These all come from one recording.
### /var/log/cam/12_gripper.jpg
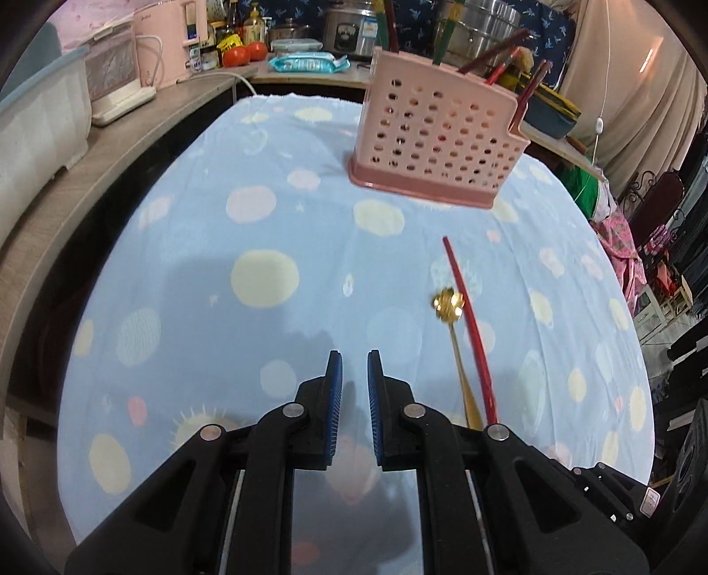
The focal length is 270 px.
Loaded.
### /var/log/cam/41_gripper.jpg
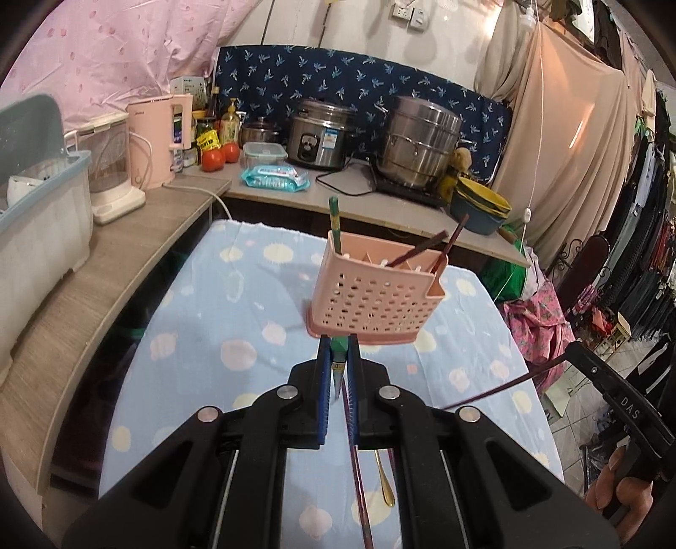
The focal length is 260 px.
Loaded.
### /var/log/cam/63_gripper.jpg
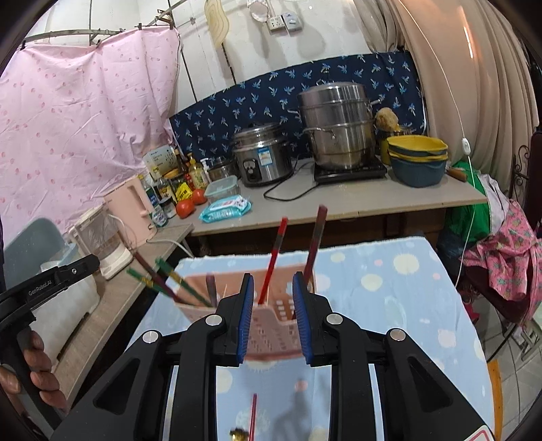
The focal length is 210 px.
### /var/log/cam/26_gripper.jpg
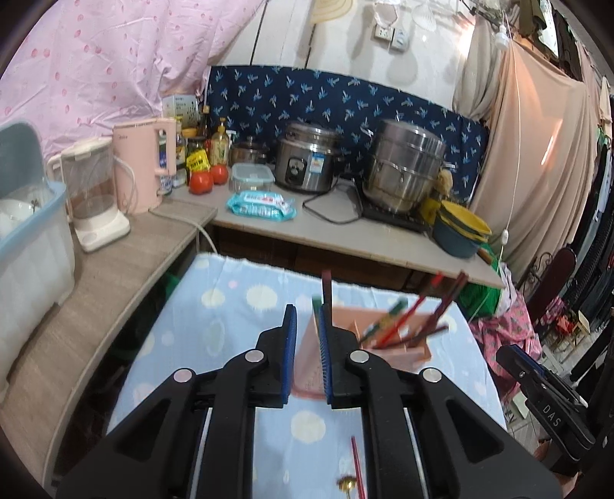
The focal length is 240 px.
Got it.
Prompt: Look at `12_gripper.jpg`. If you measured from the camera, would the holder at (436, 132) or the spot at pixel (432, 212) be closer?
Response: holder at (436, 132)

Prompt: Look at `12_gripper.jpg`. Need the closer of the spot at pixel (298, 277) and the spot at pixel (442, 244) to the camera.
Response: spot at pixel (298, 277)

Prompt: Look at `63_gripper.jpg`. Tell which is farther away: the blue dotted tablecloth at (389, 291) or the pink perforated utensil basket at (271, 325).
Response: blue dotted tablecloth

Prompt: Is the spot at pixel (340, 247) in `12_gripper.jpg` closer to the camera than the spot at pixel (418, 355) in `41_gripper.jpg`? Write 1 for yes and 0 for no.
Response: 1

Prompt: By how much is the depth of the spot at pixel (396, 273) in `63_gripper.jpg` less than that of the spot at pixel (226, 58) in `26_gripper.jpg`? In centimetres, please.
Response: 52.2

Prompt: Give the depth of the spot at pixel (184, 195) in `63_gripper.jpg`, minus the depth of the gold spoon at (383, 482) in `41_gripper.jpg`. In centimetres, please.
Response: 77.7

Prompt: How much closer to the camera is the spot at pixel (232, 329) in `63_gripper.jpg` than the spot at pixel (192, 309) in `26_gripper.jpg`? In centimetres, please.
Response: 29.7

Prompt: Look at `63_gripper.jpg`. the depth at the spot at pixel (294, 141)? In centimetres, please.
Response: 107.1

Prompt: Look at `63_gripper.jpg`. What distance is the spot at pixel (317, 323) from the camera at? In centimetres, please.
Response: 7.8

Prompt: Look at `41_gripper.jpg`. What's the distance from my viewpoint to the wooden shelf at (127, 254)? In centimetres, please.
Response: 33.8

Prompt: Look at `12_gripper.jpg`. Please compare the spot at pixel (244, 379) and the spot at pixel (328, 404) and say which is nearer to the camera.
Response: spot at pixel (328, 404)

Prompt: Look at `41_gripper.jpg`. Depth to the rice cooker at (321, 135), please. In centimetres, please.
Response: 82.8

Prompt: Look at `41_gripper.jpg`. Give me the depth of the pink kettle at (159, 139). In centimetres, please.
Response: 46.8

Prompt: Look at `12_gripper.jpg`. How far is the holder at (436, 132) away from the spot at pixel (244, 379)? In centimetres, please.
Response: 26.1

